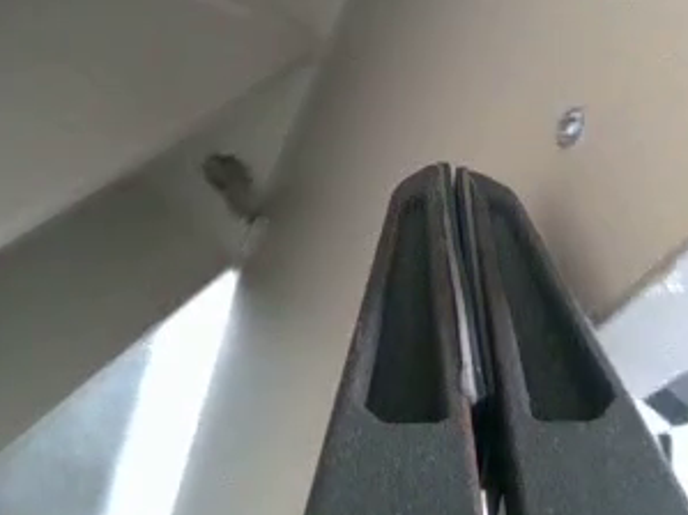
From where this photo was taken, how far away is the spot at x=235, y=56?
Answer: 18.6 in.
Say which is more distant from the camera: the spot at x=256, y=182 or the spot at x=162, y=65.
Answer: The spot at x=256, y=182.
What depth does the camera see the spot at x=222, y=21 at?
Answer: 19.2 in.
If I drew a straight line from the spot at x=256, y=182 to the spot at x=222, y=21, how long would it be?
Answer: 7.2 in.
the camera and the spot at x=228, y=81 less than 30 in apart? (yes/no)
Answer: Yes.
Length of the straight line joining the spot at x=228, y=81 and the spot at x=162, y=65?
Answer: 1.5 in.
